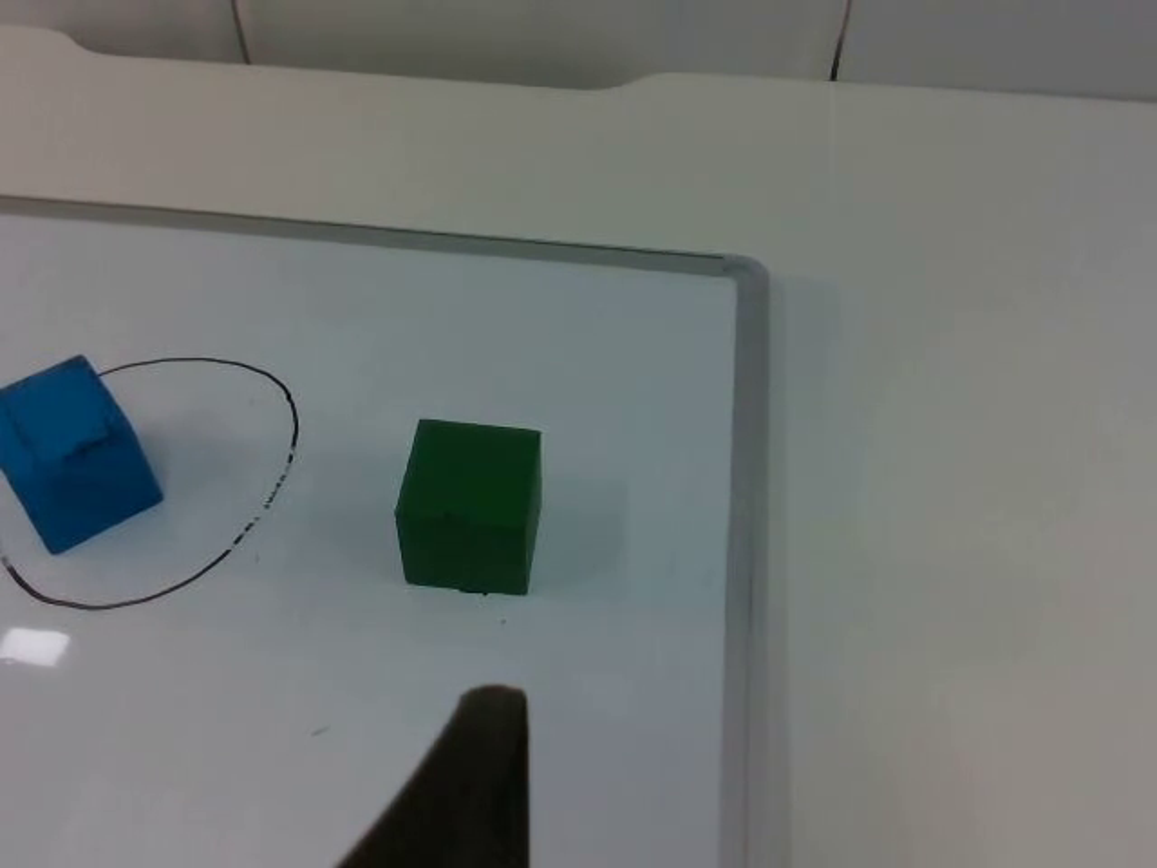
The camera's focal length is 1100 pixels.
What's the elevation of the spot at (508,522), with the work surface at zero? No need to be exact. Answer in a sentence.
The spot at (508,522) is 5 cm above the work surface.
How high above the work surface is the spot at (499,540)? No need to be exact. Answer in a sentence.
Relative to the work surface, the height of the spot at (499,540) is 4 cm.
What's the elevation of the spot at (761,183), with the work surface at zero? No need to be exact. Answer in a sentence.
The spot at (761,183) is 0 cm above the work surface.
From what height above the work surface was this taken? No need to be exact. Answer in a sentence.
The lens's height over the work surface is 37 cm.
